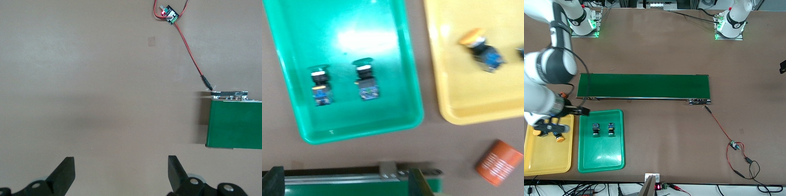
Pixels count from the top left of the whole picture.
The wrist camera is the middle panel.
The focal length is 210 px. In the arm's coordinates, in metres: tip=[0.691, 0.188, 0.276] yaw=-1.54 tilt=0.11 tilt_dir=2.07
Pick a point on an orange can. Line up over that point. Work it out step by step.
Orange can: at (499, 163)
Where the gripper would land: (369, 103)
Gap right in the picture ≈ 0.249 m
Gap up in the picture ≈ -0.109 m
Picture right, in the arm's axes = (cos(yaw), sin(yaw)) = (cos(-1.54), sin(-1.54)) = (0.031, -1.000)
Picture up, in the arm's axes = (-sin(yaw), cos(yaw)) = (1.000, 0.031)
Move = gap right × picture right + gap up × picture up = 0.249 × (0.031, -1.000) + (-0.109) × (1.000, 0.031) = (-0.101, -0.252) m
New position = tip + move = (0.691, 0.188) + (-0.101, -0.252) = (0.590, -0.064) m
Distance to move = √((-0.101)² + (-0.252)²) = 0.271 m
Lined up before moving (within 0.02 m)? 0.271 ≥ 0.02, so no
